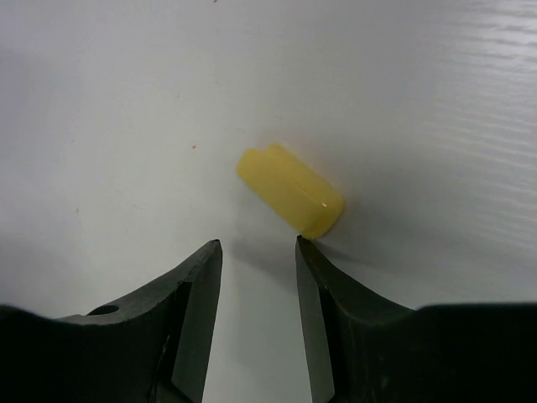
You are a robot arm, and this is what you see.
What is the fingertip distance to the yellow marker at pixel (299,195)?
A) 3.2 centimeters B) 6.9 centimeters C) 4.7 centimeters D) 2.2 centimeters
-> A
